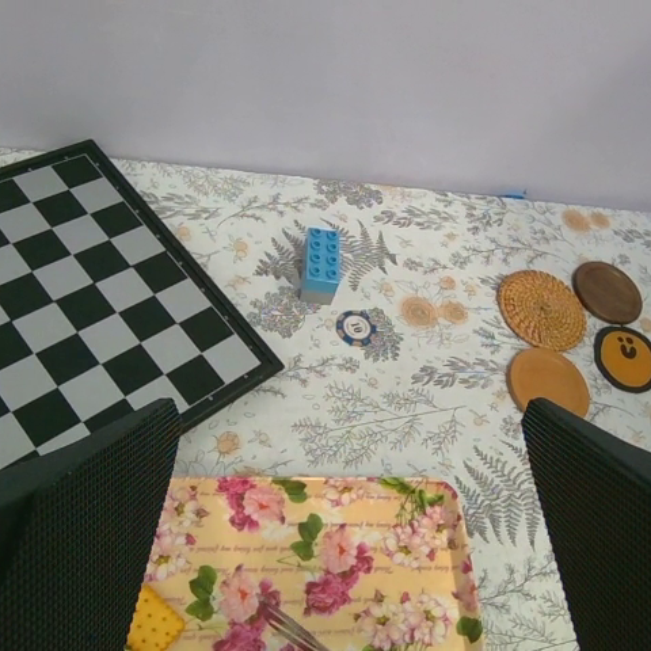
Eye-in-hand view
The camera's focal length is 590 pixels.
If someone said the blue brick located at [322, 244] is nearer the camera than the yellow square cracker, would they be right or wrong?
Wrong.
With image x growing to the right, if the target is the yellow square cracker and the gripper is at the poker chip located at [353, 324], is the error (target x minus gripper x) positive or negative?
Negative.
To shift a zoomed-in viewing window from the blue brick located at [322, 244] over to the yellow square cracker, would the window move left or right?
Left.
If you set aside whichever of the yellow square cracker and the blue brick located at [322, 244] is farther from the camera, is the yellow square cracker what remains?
Yes.
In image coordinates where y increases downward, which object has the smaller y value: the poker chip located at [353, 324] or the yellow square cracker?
The poker chip.
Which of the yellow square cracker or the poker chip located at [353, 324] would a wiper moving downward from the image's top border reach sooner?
The poker chip.
